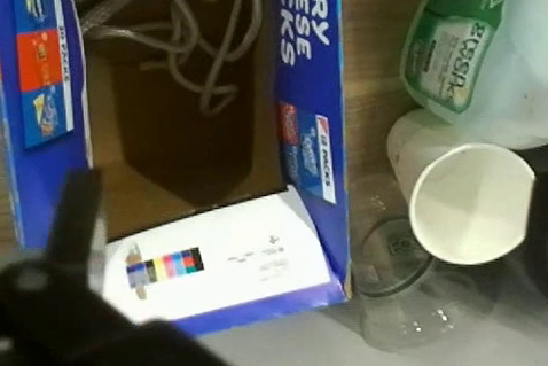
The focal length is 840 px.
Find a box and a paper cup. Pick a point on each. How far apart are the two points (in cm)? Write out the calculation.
Box: pixel (130, 126), depth ~ 63.1 cm
Paper cup: pixel (466, 181), depth ~ 58.2 cm
Offset across the image ~ 23.7 cm
Depth offset = 63.1 - 58.2 = 4.9 cm
Straight-line distance = sqrt(offset across the image**2 + depth offset**2) = sqrt(23.7**2 + 4.9**2) = 24.2 cm
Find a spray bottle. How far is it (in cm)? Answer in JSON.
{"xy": [511, 75], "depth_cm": 51.9}
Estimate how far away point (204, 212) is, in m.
0.48
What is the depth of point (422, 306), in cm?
64.8
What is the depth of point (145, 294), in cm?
44.5
